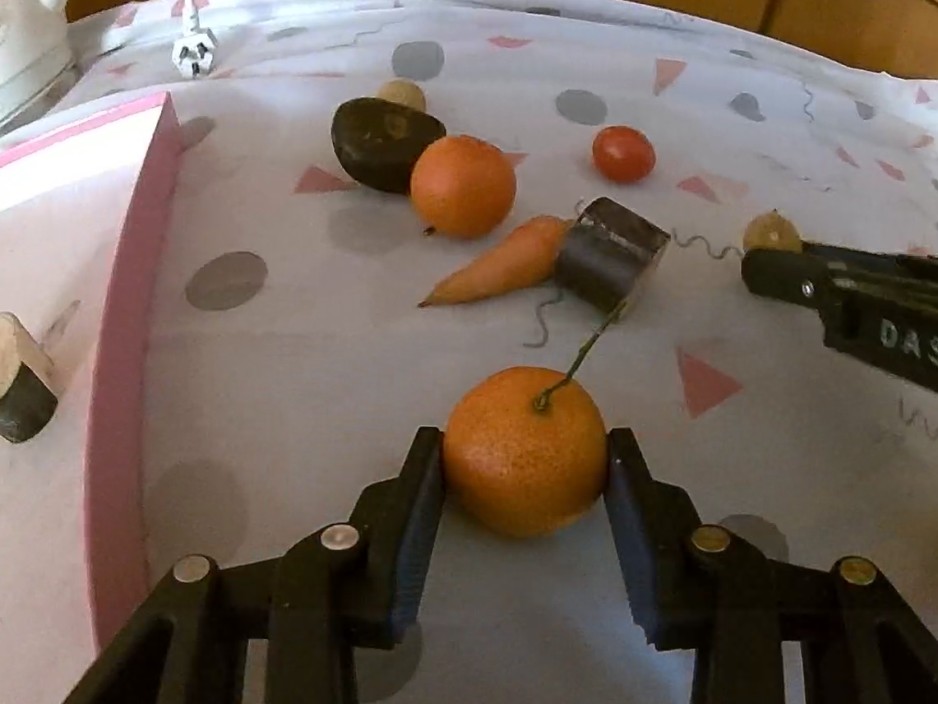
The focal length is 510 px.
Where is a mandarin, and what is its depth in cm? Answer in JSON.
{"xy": [524, 451], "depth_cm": 9.9}
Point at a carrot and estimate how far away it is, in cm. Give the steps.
Pixel: (502, 261)
Opposite edges: (488, 248), (518, 291)
Size in the image = √((518 - 488)² + (291 - 248)²) = 52 px
Real size ≈ 1.8 cm
Distance from the camera = focal length × real size / size in the image = 510 × 1.8 / 52 = 17.7 cm
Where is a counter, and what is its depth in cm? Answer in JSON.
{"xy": [773, 475], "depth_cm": 14.1}
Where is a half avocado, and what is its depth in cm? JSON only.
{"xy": [383, 142], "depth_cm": 18.7}
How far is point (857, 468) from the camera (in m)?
0.146
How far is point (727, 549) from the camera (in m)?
0.073
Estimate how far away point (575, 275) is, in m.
0.162
